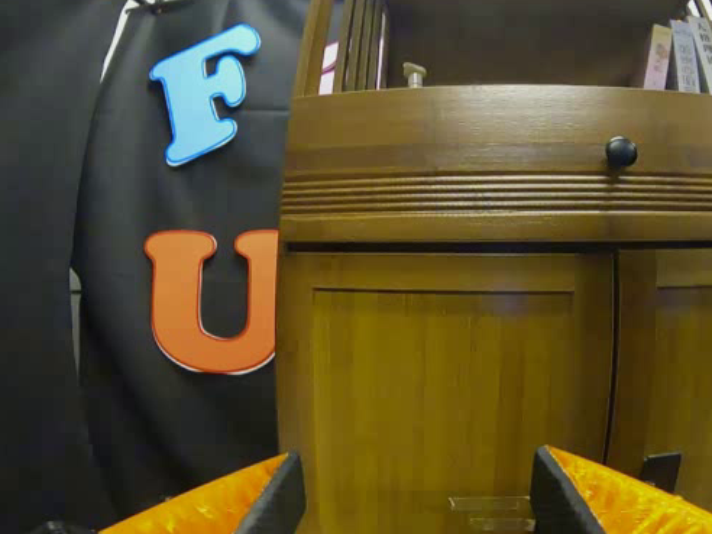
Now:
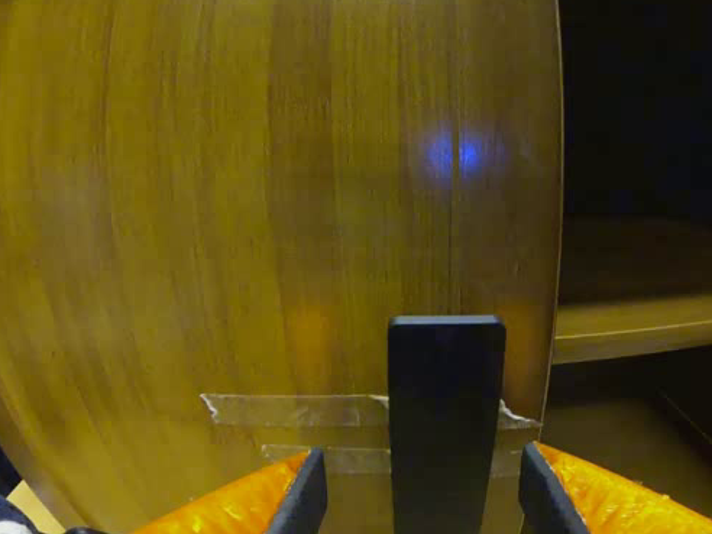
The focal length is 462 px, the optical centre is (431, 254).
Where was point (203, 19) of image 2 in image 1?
[452, 363]
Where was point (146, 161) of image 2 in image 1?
[426, 418]
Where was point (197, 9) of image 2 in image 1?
[449, 358]
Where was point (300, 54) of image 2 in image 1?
[494, 383]
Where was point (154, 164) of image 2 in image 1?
[429, 420]
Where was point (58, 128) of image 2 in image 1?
[379, 398]
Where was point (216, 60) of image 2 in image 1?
[459, 382]
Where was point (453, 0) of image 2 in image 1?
[556, 360]
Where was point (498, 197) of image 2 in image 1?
[567, 437]
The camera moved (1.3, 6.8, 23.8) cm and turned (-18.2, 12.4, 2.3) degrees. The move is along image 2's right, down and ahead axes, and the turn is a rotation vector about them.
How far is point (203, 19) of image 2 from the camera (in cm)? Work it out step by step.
Same point in image 1: (452, 363)
Lens distortion: too large to triangulate
Depth by eye ≈ 11.7 cm
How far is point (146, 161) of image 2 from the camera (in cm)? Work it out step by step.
Same point in image 1: (426, 418)
Lens distortion: too large to triangulate
Depth by eye ≈ 12.6 cm
